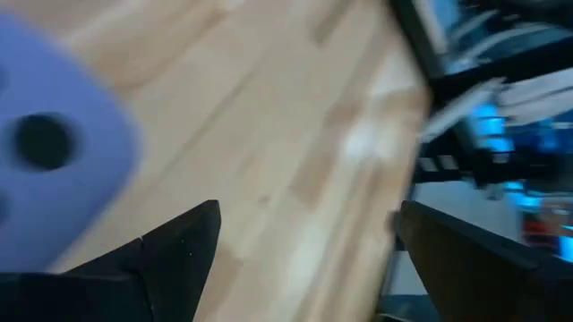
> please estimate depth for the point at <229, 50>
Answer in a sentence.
Looking through the camera, the point at <229, 50> is about 23.3 centimeters away.
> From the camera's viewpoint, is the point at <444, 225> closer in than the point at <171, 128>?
yes
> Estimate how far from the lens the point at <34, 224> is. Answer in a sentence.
The camera is separated from the point at <34, 224> by 8.0 centimeters.
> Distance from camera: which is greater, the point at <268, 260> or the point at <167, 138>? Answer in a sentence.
Out of the point at <268, 260> and the point at <167, 138>, the one further from the camera is the point at <268, 260>.
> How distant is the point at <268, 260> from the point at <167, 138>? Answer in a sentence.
The point at <167, 138> and the point at <268, 260> sit about 12.2 centimeters from each other.
